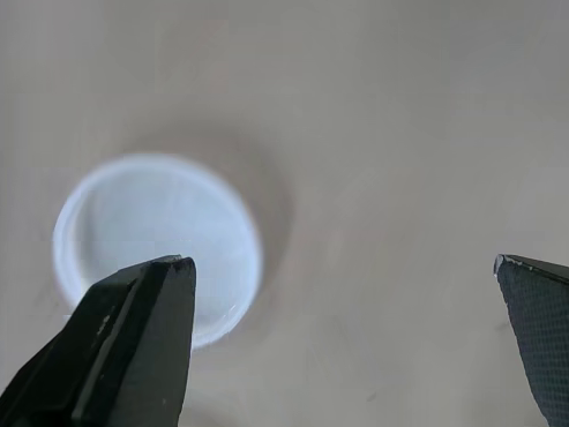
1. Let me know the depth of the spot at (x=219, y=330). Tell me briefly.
From where the picture was taken, the spot at (x=219, y=330) is about 15.7 cm away.
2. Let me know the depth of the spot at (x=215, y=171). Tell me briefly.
From where the picture was taken, the spot at (x=215, y=171) is about 14.9 cm away.
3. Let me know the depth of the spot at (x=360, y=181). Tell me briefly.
From where the picture was taken, the spot at (x=360, y=181) is about 15.1 cm away.
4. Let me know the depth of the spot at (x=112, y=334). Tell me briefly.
From where the picture was taken, the spot at (x=112, y=334) is about 6.5 cm away.
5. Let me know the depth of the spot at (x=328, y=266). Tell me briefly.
From where the picture was taken, the spot at (x=328, y=266) is about 15.6 cm away.
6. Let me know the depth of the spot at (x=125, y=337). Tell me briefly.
From where the picture was taken, the spot at (x=125, y=337) is about 6.5 cm away.
